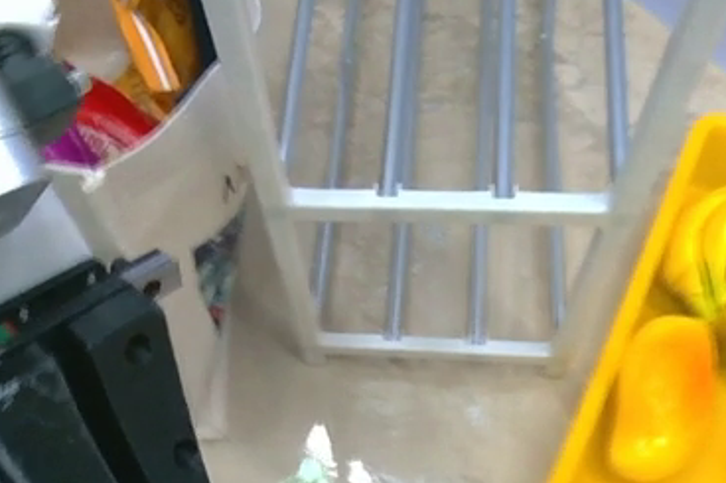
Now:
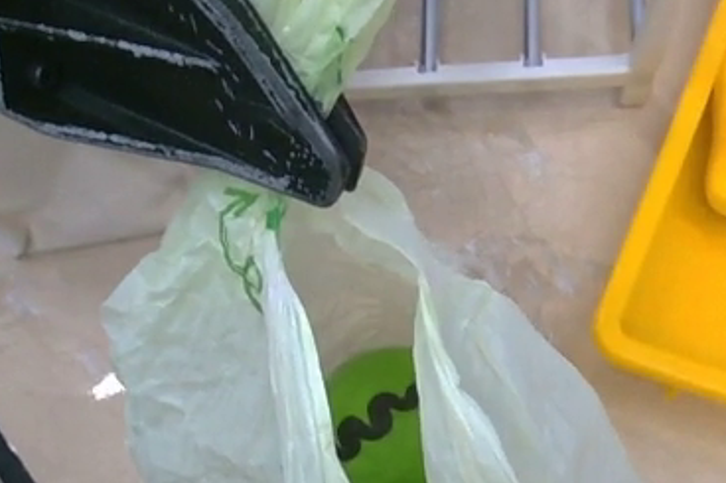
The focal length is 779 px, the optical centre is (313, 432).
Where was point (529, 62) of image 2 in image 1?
[474, 341]
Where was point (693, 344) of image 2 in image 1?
out of view
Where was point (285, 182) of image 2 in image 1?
moved
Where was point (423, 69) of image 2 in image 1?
[388, 338]
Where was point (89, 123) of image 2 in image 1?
moved
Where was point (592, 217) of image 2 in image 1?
[520, 465]
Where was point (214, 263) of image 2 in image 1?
moved
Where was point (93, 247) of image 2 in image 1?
hidden
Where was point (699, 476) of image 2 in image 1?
out of view
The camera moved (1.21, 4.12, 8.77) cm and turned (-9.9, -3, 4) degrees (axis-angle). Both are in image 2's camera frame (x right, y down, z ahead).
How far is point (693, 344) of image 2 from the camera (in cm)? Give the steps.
In image 1: out of view, so can't triangulate
Estimated depth ≈ 41.0 cm
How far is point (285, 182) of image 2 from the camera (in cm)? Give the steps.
In image 1: it moved, so can't triangulate
Estimated depth ≈ 17.4 cm
